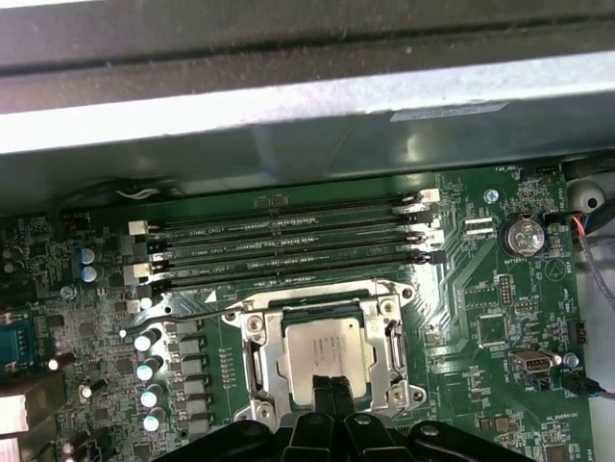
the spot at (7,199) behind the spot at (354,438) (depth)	5.3 centimetres
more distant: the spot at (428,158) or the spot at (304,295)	The spot at (304,295)
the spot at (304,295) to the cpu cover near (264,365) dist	4.0 centimetres
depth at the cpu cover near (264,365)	19.3 centimetres
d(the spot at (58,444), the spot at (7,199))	12.9 centimetres
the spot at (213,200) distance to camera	19.8 centimetres
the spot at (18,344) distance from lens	18.8 centimetres
